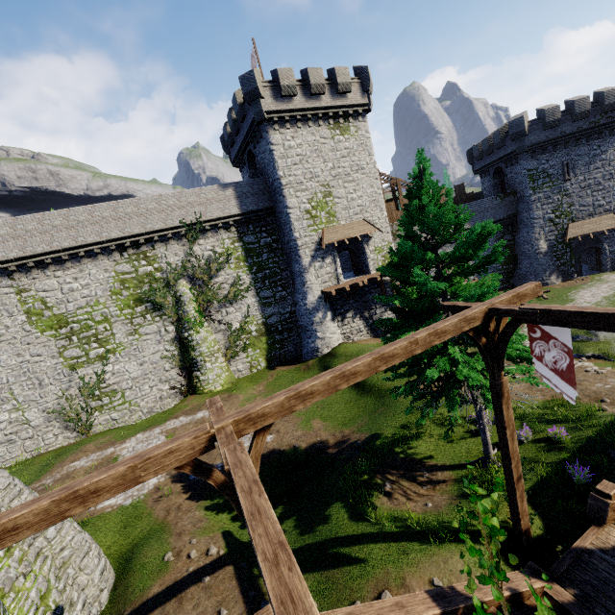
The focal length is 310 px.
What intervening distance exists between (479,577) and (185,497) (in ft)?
51.6

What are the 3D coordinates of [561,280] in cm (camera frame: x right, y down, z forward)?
(2686, -289, 3250)

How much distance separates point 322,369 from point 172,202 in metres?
17.6

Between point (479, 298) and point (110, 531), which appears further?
point (110, 531)

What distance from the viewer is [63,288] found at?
2188 cm

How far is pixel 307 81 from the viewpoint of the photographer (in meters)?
24.3

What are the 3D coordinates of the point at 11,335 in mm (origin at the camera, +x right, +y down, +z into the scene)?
(-20140, 1926, 20891)

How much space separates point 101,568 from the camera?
416 inches

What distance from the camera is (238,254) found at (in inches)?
1047

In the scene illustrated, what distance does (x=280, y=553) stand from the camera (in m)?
2.37

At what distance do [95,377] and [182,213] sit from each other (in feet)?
45.8

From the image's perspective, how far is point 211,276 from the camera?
84.7 feet

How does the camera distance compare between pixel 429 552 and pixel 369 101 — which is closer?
pixel 429 552

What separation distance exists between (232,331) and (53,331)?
12440 mm

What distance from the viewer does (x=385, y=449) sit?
13.4 metres

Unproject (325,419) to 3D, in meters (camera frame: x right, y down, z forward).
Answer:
(1.07, 6.73, 18.48)

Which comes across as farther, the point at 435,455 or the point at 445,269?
the point at 435,455

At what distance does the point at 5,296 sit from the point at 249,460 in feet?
85.6

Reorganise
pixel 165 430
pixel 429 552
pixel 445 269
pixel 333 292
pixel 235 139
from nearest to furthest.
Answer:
1. pixel 429 552
2. pixel 445 269
3. pixel 165 430
4. pixel 333 292
5. pixel 235 139

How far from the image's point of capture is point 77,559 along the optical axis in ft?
32.6

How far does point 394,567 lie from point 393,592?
0.56 meters

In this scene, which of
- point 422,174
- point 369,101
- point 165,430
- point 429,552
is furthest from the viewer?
point 369,101

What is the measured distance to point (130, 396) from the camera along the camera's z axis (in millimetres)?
23984
